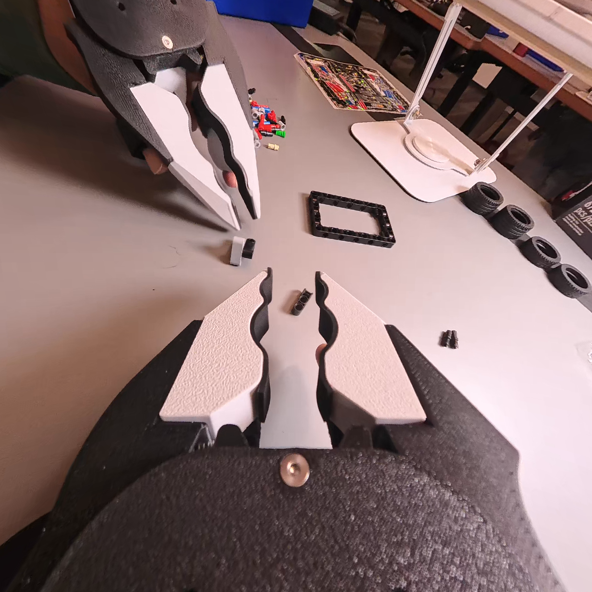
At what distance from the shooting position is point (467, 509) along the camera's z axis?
0.146ft

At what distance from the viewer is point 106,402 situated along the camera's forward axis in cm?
13.4

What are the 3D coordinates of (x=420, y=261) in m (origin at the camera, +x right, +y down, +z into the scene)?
(0.130, -0.036, 0.260)

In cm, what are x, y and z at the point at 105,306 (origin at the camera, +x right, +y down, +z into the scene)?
(-12.1, 0.7, 15.9)

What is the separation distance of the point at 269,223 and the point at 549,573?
0.231 metres

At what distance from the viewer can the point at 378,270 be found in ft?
0.782

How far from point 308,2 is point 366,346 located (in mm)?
720

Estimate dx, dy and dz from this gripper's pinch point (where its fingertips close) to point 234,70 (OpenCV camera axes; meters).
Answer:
(-0.043, -0.142, 0.020)

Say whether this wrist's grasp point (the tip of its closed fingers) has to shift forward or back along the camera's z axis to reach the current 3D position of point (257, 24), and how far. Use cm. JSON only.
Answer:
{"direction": "forward", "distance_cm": 31.5}

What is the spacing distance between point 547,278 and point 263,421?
380mm

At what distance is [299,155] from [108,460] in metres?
0.319

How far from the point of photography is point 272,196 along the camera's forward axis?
249 millimetres

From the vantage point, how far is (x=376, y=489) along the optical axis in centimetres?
4.7

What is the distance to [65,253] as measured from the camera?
168 millimetres

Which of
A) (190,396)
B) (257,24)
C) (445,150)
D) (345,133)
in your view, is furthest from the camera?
(257,24)

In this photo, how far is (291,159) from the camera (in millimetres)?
288

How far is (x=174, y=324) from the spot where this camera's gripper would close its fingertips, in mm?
88

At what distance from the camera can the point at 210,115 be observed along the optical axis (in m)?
0.172

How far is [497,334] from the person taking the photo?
0.780 feet

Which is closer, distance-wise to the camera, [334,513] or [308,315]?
[334,513]

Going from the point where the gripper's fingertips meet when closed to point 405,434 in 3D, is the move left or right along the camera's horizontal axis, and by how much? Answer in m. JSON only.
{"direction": "right", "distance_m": 0.026}

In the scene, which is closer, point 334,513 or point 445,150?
point 334,513

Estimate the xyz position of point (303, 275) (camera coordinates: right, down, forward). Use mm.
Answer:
(6, -18, 212)

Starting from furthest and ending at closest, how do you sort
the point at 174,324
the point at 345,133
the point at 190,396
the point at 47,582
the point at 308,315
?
1. the point at 345,133
2. the point at 308,315
3. the point at 174,324
4. the point at 190,396
5. the point at 47,582

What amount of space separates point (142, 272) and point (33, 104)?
0.208 metres

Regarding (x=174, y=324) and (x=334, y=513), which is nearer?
(x=334, y=513)

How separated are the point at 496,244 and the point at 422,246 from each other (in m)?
0.122
